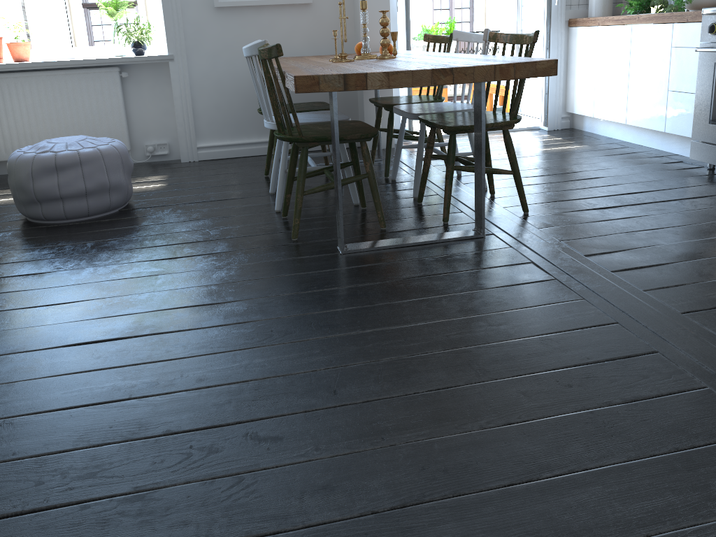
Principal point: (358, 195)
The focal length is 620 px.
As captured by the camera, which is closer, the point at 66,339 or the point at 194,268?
the point at 66,339

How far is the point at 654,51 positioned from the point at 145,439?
150 inches

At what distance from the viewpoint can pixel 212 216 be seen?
3076mm

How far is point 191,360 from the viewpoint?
1700mm

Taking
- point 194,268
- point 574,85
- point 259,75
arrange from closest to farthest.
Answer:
1. point 194,268
2. point 259,75
3. point 574,85

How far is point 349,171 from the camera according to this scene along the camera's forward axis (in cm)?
311

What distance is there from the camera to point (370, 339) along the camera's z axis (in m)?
1.77

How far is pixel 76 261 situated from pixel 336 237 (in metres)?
1.08

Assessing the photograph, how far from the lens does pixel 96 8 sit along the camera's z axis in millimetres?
4596

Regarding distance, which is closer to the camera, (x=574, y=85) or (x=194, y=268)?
(x=194, y=268)

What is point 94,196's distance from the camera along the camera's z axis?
3118 millimetres

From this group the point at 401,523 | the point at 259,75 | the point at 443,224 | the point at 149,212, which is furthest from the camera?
the point at 149,212

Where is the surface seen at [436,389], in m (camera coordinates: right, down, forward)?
(0.19, 0.48, 1.51)

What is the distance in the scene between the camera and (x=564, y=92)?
5030mm

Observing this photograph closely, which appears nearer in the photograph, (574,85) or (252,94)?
(252,94)

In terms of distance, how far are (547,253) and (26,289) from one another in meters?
1.95

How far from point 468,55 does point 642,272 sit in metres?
1.39

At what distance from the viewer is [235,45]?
4402mm

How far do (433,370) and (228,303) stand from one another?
2.59ft

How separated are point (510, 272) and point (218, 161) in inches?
111

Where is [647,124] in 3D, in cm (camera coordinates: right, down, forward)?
(192, -47, 410)

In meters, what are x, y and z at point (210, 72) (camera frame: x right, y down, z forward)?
(-1.05, -0.88, 4.41)

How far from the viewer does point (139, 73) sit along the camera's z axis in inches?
174
